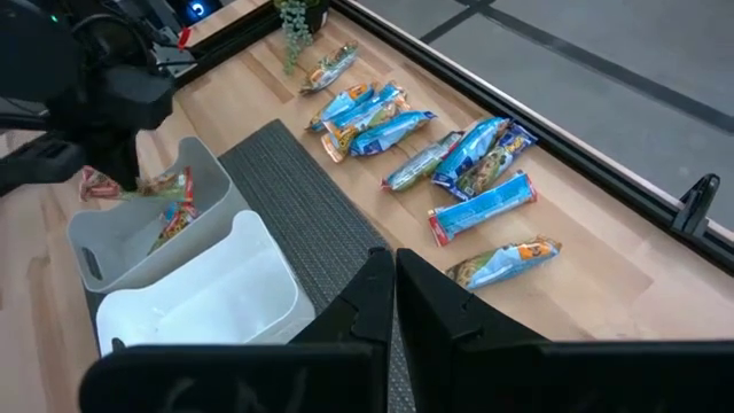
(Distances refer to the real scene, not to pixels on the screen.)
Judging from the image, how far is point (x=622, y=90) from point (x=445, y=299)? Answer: 183.7 centimeters.
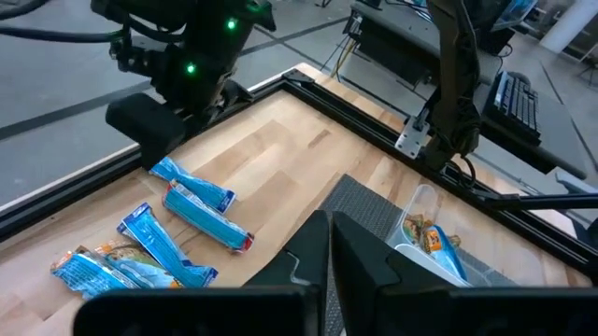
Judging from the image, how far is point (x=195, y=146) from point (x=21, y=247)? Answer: 23.9 centimeters.
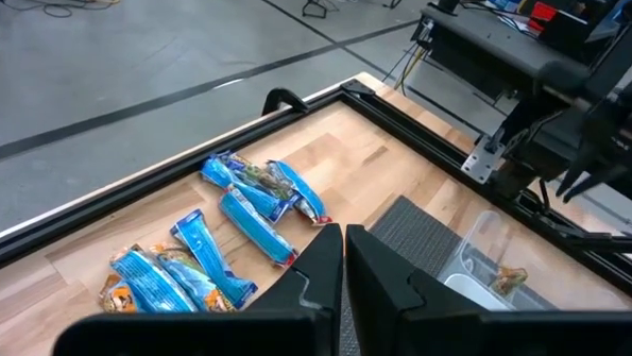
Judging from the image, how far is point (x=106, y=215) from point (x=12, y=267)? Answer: 9.4 centimeters.
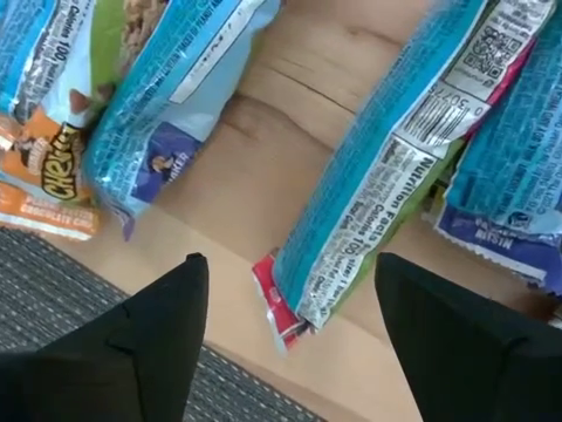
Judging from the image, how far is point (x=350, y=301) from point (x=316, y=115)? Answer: 7.0 centimeters.
